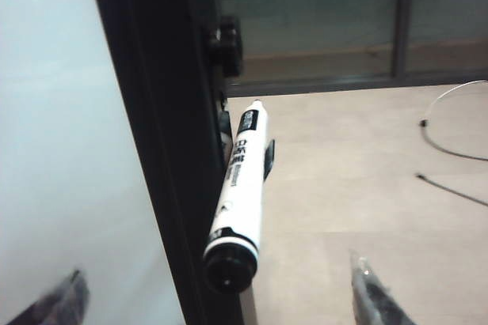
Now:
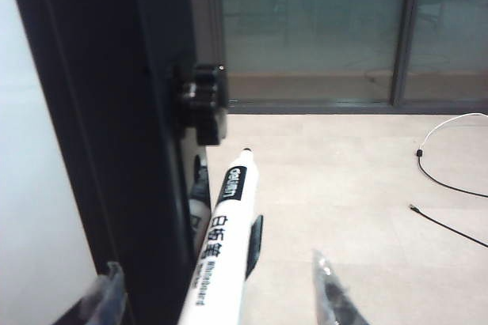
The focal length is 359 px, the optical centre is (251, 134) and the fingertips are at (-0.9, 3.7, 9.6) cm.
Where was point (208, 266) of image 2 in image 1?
[236, 167]
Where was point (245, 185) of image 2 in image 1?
[258, 121]
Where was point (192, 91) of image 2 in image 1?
[217, 35]
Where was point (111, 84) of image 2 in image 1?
[164, 30]
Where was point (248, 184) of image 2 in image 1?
[260, 121]
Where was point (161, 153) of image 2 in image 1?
[198, 80]
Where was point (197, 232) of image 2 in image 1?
[225, 151]
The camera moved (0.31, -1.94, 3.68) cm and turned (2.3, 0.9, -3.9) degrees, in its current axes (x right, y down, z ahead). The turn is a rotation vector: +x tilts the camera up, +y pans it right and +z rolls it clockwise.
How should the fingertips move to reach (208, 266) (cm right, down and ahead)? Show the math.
Match in image 1: (236, 167)
Lens distortion: small
Without the rotation = (236, 167) rotated by (-2.3, -0.9, 3.9) degrees = (228, 180)
Shift in y = 180 - 266 = -86 px
Pixels from centre = 180 - 134 = 46 px
Depth = (focal length * move down - pixels from centre * move ahead) / shift = (359 * (-1.94) - 46 * 3.68) / (-86) = (-696.46 - 169.28) / (-86) = -865.74 / (-86) = 10.1 cm
Right of the camera = (x - centre x) * depth / focal length = (208 - 251) * 10.1 / 359 = -1.2 cm
Down from the camera = (y - centre y) * depth / focal length = (266 - 134) * 10.1 / 359 = 3.7 cm
From the fingertips = (right, down, depth) - fingertips = (-1.2, 3.7, 10.1) - (-0.9, 3.7, 9.6) = (-0.3, 0.0, 0.5) cm
Between the fingers? yes
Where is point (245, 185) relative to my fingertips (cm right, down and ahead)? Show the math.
Match in image 1: (258, 121)
Lens distortion: small
Without the rotation = (258, 121) rotated by (-2.3, -0.9, 3.9) degrees = (253, 136)
Shift in y = 136 - 185 = -49 px
Pixels from centre = 136 - 134 = 2 px
Depth = (focal length * move down - pixels from centre * move ahead) / shift = (359 * (-1.94) - 2 * 3.68) / (-49) = (-696.46 - 7.36) / (-49) = -703.82 / (-49) = 14.4 cm
Right of the camera = (x - centre x) * depth / focal length = (245 - 251) * 14.4 / 359 = -0.2 cm
Down from the camera = (y - centre y) * depth / focal length = (185 - 134) * 14.4 / 359 = 2.0 cm
From the fingertips = (right, down, depth) - fingertips = (-0.2, 2.0, 14.4) - (-0.9, 3.7, 9.6) = (0.7, -1.7, 4.8) cm
Between the fingers? no
